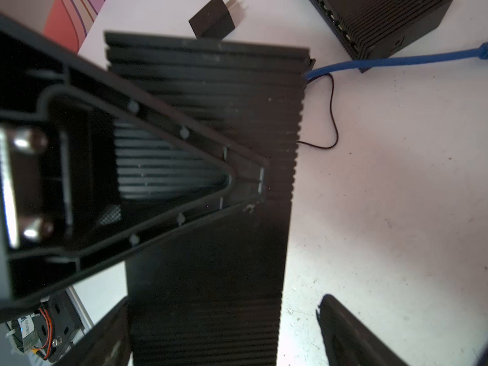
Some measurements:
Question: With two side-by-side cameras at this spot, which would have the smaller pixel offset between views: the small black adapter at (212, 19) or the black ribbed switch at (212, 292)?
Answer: the small black adapter

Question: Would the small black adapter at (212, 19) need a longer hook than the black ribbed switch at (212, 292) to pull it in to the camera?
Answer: yes

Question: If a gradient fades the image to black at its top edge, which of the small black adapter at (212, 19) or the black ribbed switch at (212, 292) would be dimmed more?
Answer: the small black adapter

